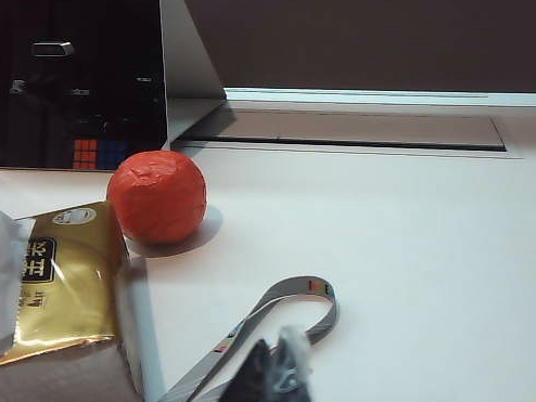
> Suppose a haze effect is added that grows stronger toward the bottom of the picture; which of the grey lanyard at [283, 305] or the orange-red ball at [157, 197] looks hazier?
The grey lanyard
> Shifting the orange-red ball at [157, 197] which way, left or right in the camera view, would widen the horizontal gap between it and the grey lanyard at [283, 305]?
Left
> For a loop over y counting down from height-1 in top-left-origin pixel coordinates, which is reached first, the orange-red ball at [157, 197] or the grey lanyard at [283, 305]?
The grey lanyard
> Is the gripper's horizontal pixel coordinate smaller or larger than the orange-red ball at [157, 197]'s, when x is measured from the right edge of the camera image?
Smaller
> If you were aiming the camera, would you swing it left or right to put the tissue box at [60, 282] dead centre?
Left
